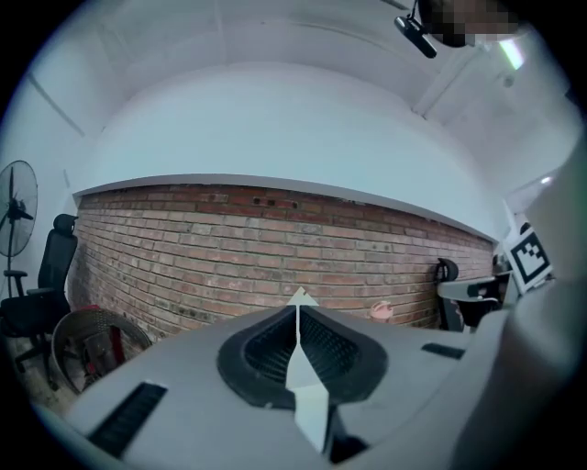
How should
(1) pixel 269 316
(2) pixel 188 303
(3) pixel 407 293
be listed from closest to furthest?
(1) pixel 269 316 → (2) pixel 188 303 → (3) pixel 407 293

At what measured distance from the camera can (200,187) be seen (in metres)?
0.65

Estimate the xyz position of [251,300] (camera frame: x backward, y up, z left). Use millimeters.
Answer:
(-562, -289, 191)

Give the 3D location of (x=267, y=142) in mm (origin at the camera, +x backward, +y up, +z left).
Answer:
(-587, 449, 134)

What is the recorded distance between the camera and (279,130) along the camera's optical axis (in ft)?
2.01

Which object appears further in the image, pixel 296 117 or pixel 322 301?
pixel 296 117

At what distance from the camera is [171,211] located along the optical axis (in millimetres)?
605

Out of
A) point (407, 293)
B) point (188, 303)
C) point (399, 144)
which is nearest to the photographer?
point (188, 303)

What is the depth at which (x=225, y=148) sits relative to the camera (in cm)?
56.0

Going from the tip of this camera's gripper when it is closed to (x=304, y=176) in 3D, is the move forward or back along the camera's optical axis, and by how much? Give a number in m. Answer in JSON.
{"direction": "forward", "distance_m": 0.454}

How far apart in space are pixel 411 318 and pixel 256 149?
1.26 m

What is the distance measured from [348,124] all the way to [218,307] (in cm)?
122.6

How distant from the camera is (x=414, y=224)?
0.74 metres

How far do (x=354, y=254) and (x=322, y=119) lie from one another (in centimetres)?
79.4

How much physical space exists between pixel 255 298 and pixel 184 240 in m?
0.45

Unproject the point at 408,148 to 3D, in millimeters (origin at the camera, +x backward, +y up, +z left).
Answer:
(-720, 624, -811)

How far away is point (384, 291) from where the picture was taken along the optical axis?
62.8 cm

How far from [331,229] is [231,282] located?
537mm

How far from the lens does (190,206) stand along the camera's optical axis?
62.4cm

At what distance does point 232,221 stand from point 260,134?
464mm

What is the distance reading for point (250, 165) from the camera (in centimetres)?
55.1

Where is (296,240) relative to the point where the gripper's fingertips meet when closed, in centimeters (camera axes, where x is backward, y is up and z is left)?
(-53.4, 3.1, 0.0)

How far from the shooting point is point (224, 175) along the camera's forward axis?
54.4 cm

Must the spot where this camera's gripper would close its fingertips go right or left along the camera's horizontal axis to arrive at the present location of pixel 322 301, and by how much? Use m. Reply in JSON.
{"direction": "right", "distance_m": 0.118}

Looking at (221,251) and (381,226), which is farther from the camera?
(381,226)

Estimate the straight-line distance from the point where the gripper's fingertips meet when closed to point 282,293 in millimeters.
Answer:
520
